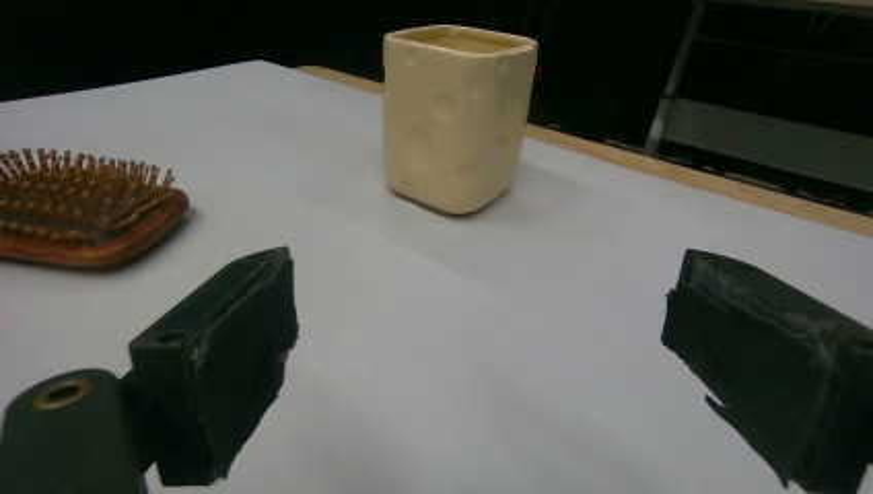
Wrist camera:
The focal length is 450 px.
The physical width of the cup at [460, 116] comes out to 10.0cm.
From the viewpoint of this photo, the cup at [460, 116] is 27.0cm away.
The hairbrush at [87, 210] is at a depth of 24.7cm.
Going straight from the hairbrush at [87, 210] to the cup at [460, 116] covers 21.8cm.
